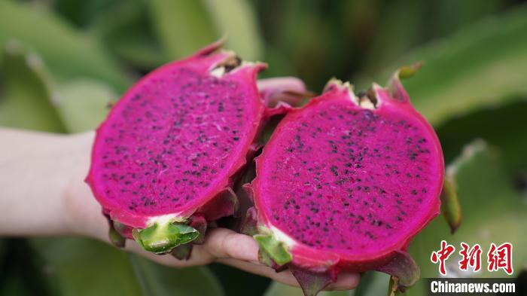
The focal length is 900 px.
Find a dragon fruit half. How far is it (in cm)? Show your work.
Pixel: (178, 148)
Endpoints: (118, 242), (237, 56)
Size in pixels = sqrt((237 - 118)^2 + (242 - 56)^2) = 221 px
Physical size: about 12.0 cm
Depth = focal length * physical size / size in pixels = 900 * 12.0 / 221 = 48.9 cm
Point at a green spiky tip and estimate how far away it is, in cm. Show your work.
Pixel: (164, 236)
Endpoints: (135, 239), (199, 233)
Size in pixels = sqrt((199 - 135)^2 + (239 - 233)^2) = 64 px
Physical size: about 3.1 cm
Depth = focal length * physical size / size in pixels = 900 * 3.1 / 64 = 43.6 cm
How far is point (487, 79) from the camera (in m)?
0.657
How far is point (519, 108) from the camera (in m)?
0.651
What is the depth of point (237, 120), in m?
0.492
